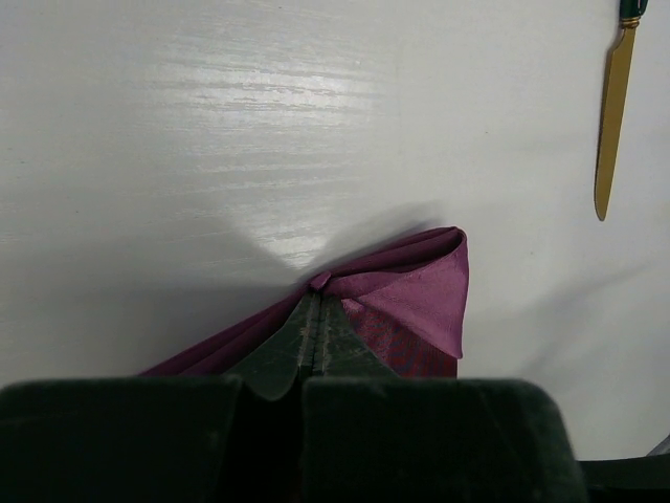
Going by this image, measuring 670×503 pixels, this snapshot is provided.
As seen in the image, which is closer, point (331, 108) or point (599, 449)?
point (331, 108)

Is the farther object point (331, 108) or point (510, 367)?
point (510, 367)

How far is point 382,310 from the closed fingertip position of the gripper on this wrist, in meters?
0.03

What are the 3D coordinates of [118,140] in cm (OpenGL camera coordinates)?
(-5.5, 2.9, -10.2)

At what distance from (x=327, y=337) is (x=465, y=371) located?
158mm

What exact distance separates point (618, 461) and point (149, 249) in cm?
24.4

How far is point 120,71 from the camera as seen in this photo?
0.10 m

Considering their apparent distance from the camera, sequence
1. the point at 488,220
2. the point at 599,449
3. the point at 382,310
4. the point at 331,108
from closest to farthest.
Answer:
the point at 331,108, the point at 382,310, the point at 488,220, the point at 599,449

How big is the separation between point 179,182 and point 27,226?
0.04 metres

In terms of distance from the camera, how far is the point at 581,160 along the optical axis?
0.23 metres

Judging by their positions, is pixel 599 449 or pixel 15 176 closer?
pixel 15 176

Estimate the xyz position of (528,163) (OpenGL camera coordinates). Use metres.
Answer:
(0.093, 0.045, -0.198)

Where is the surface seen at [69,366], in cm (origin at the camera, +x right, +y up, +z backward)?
(-7.5, -3.1, -11.4)

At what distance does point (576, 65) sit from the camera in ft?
0.64

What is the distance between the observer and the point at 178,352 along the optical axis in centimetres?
13.1

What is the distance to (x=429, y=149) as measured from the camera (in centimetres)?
16.1

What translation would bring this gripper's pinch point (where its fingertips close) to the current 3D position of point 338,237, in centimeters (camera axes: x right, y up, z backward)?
(0.6, 2.4, -0.1)

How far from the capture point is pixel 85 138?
0.323ft

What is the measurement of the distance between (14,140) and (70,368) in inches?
2.43

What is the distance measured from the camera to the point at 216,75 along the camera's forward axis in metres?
0.11

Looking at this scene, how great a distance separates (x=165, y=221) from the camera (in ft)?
0.38

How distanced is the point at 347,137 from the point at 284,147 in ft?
0.08

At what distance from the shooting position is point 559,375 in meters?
0.31

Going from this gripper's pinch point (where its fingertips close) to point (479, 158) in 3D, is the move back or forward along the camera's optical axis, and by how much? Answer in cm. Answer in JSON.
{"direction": "forward", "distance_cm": 2.9}

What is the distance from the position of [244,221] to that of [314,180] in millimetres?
27

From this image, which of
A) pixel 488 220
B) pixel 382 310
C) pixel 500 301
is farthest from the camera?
pixel 500 301

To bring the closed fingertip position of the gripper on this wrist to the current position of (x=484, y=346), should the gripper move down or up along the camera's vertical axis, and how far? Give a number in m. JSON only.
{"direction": "down", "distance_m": 0.035}
